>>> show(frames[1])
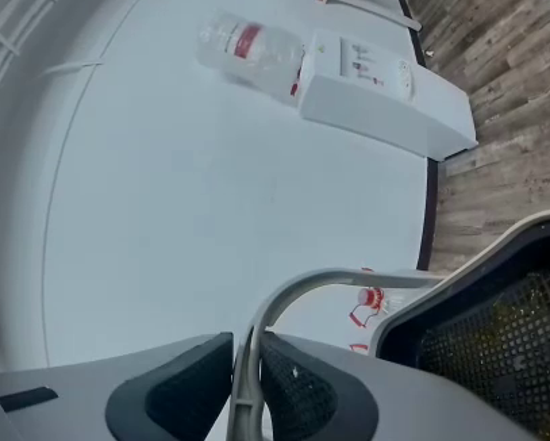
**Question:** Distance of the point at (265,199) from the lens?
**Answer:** 858 mm

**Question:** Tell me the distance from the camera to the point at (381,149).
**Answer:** 940 mm

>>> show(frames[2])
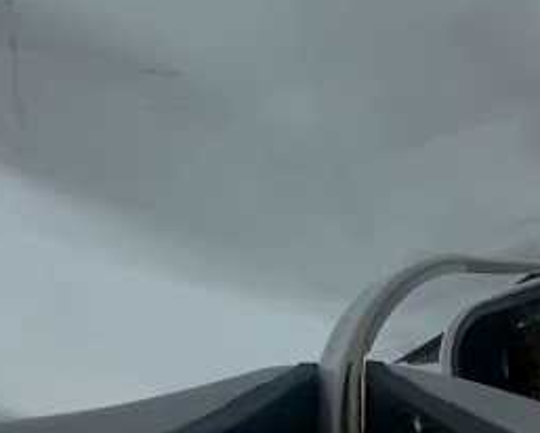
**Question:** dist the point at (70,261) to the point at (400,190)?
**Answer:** 400 mm

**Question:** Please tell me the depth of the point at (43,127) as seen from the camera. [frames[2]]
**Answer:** 246 mm

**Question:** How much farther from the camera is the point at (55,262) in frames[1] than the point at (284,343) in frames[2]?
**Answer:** 133 mm

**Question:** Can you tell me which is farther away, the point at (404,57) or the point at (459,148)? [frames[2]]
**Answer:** The point at (459,148)

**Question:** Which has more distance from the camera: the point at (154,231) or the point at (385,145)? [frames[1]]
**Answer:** The point at (385,145)

